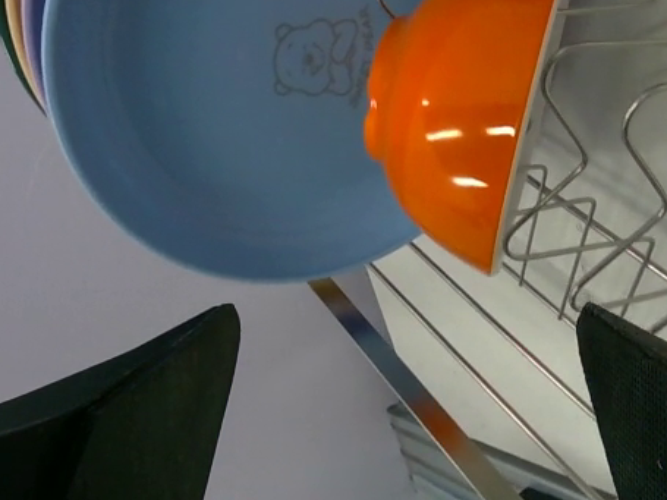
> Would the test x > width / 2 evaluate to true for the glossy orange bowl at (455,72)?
Yes
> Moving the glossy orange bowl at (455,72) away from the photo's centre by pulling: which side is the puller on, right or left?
Right
